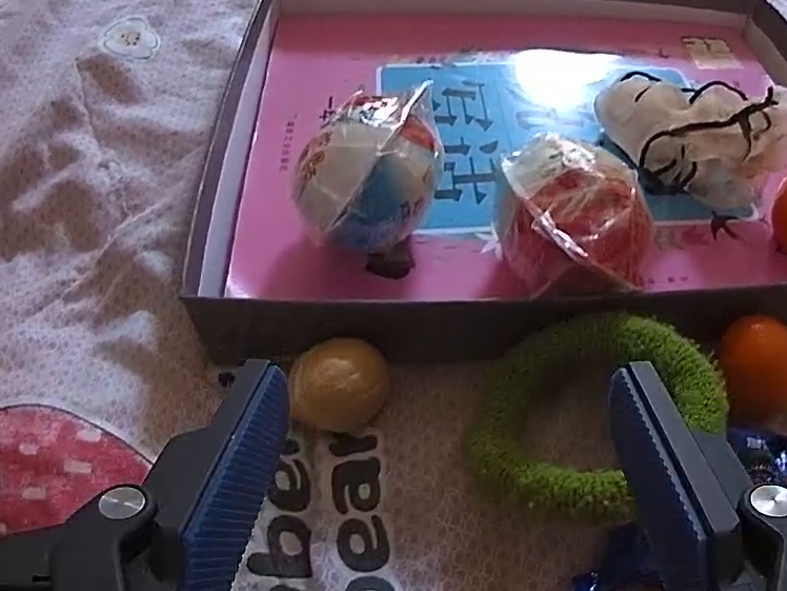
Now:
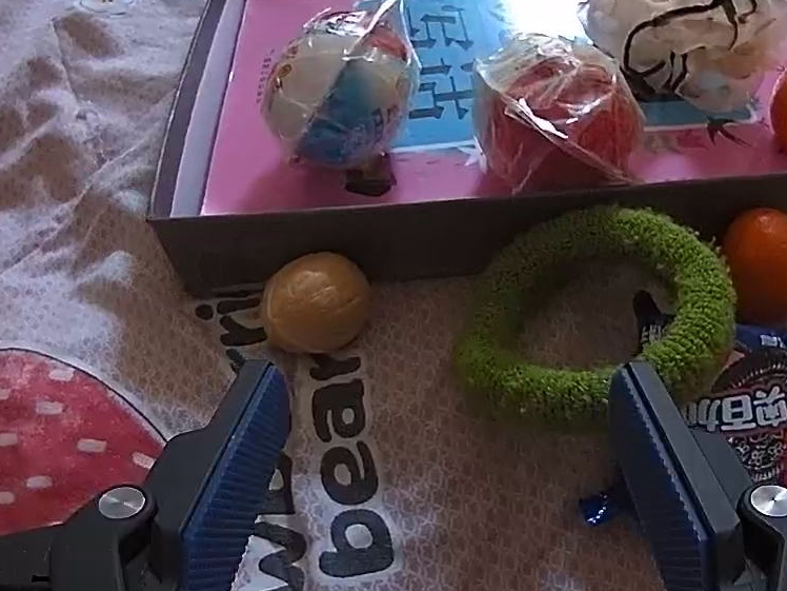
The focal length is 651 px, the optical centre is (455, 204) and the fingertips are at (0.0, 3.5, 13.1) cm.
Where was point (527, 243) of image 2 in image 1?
[540, 342]
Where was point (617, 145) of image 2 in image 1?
[631, 258]
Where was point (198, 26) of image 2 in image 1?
[223, 84]
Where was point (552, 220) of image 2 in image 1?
[565, 321]
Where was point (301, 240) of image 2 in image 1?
[326, 323]
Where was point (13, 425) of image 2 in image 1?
[41, 480]
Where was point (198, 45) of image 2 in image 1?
[224, 107]
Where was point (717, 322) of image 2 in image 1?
[711, 428]
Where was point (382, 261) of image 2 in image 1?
[401, 346]
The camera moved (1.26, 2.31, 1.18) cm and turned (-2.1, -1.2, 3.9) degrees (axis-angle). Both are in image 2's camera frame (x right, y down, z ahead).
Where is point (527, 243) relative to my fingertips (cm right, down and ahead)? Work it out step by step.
In image 1: (540, 342)
Lens distortion: small
Without the rotation = (540, 342) rotated by (2.1, 1.2, -3.9) degrees = (562, 311)
Parallax in y = 311 - 243 = 68 px
Pixels from centre = 311 - 204 = 107 px
Depth = (focal length * move down - pixels from centre * move ahead) / parallax = (651 * 2.31 - 107 * 1.18) / 68 = (1503.81 - 126.26) / 68 = 1377.55 / 68 = 20.3 cm
Right of the camera = (x - centre x) * depth / focal length = (527 - 455) * 20.3 / 651 = 2.2 cm
Down from the camera = (y - centre y) * depth / focal length = (243 - 204) * 20.3 / 651 = 1.2 cm
Offset = (right, down, depth) - fingertips = (2.2, 1.2, 20.3) - (0.0, 3.5, 13.1) = (2.2, -2.3, 7.2) cm
Between the fingers? no
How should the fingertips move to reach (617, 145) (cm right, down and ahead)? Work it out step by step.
In image 1: (631, 258)
Lens distortion: small
Without the rotation = (631, 258) rotated by (2.1, 1.2, -3.9) degrees = (648, 222)
Parallax in y = 222 - 145 = 77 px
Pixels from centre = 222 - 204 = 18 px
Depth = (focal length * move down - pixels from centre * move ahead) / parallax = (651 * 2.31 - 18 * 1.18) / 77 = (1503.81 - 21.24) / 77 = 1482.57 / 77 = 19.3 cm
Right of the camera = (x - centre x) * depth / focal length = (617 - 455) * 19.3 / 651 = 4.8 cm
Down from the camera = (y - centre y) * depth / focal length = (145 - 204) * 19.3 / 651 = -1.7 cm
Offset = (right, down, depth) - fingertips = (4.8, -1.7, 19.3) - (0.0, 3.5, 13.1) = (4.8, -5.2, 6.2) cm
Between the fingers? no
